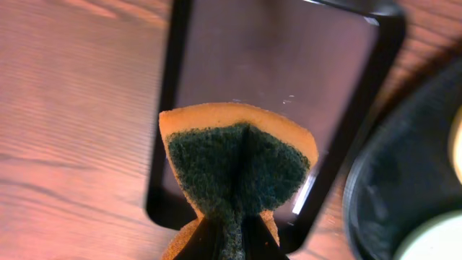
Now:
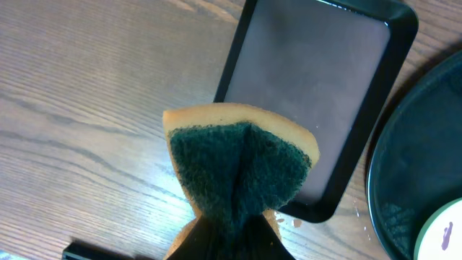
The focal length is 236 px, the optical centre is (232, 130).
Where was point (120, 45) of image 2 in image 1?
[36, 69]
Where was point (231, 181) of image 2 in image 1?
moved
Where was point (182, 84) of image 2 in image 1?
[121, 110]
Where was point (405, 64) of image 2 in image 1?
[394, 70]
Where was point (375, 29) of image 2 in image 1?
[356, 26]
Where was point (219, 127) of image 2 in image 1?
moved
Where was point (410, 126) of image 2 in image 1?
[397, 144]
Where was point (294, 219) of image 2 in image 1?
hidden
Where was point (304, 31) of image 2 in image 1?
[261, 35]
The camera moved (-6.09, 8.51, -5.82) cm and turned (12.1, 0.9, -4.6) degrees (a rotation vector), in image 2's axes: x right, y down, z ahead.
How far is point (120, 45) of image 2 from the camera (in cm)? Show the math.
Same point in image 1: (36, 69)
Lens distortion: small
With the camera's turn undone = (36, 69) rotated by (-12.1, -0.9, 4.6) degrees = (41, 105)
Disparity in x = 41 - 120 = -79 px
Pixels from centre = 41 - 232 = -191 px
Depth = (focal length · move right - pixels from centre · move ahead) / disparity = (236 · (-6.09) - (-191) · (-5.82)) / (-79) = (-1437.24 - 1111.62) / (-79) = -2548.86 / (-79) = 32.3 cm
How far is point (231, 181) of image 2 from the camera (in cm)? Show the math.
Same point in image 1: it moved, so can't triangulate
Depth ≈ 7.5 cm
